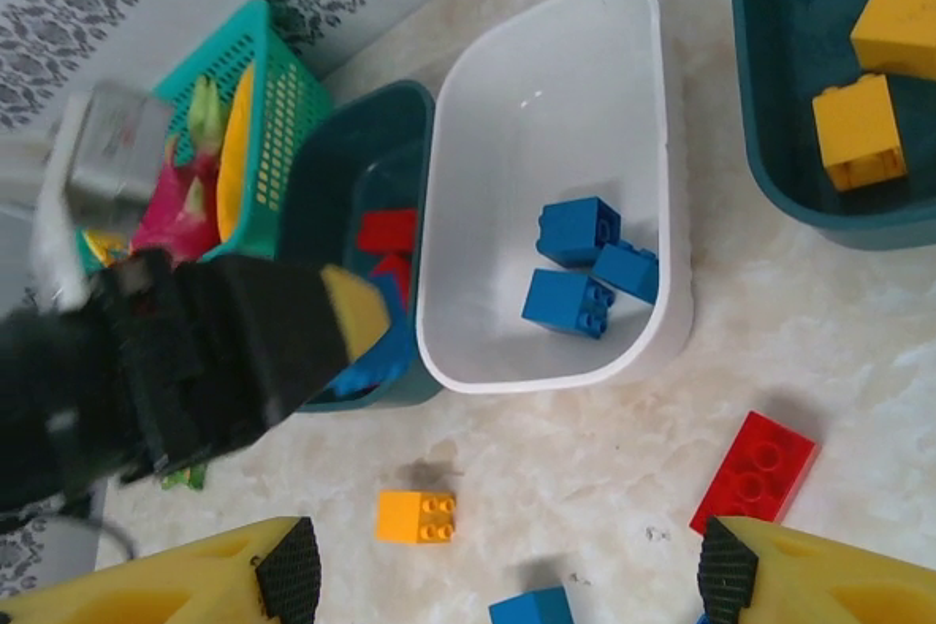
If this image had been mistakenly mirrored left-to-right, on which side of the long red brick at (754, 474) would the orange brick at (415, 517) appear, right or left?
Right.
If the arm adds an item to the left end of the row formed by the orange brick at (415, 517) and the long red brick at (754, 474), which one does it go next to, the long red brick at (754, 474) or the orange brick at (415, 517)?
The orange brick.
